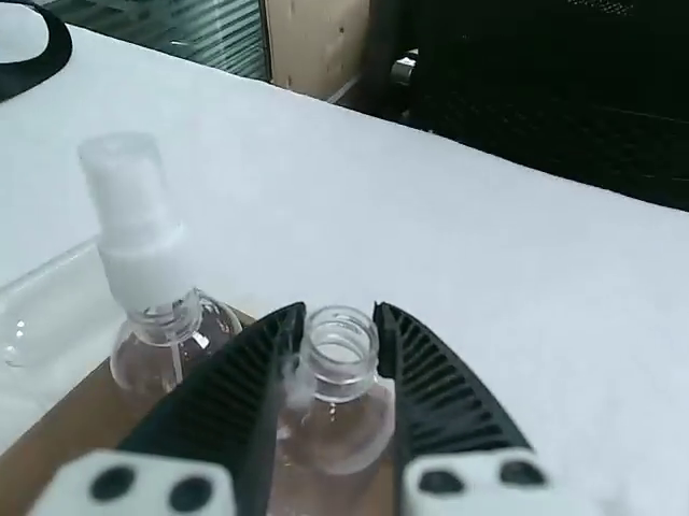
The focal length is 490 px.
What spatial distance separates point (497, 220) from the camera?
331 millimetres

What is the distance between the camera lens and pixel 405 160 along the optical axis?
377 mm

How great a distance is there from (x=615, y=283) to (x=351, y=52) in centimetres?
108.1

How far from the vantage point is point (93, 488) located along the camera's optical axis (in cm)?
7.2

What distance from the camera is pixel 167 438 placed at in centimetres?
8.6

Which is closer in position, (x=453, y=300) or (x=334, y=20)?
(x=453, y=300)

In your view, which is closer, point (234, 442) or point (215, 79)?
point (234, 442)

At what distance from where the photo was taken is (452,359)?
10.9 centimetres

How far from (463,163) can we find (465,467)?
1.063ft

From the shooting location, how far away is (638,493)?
212 mm

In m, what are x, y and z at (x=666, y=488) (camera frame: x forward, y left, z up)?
(0.213, -0.145, -0.104)

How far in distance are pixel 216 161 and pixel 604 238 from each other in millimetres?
279

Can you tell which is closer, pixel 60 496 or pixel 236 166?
pixel 60 496

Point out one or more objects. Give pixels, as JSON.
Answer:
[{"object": "uncapped bottle", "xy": [336, 425]}, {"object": "capped bottle", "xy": [152, 324]}]

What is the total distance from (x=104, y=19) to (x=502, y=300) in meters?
0.80

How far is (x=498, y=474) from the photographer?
76mm

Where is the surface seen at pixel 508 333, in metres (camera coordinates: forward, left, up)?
(0.269, -0.094, -0.044)

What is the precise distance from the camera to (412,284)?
0.29 metres
